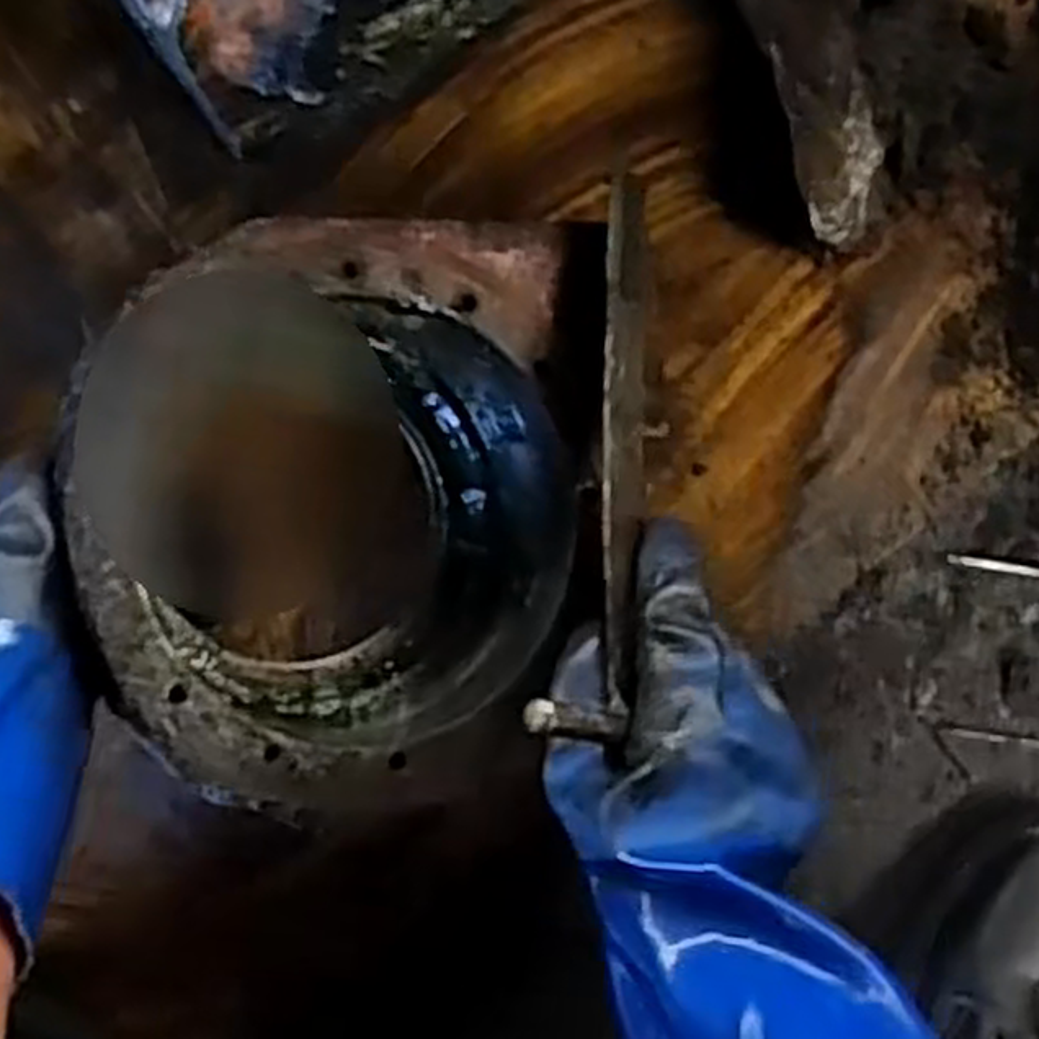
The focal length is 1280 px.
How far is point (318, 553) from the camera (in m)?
0.467
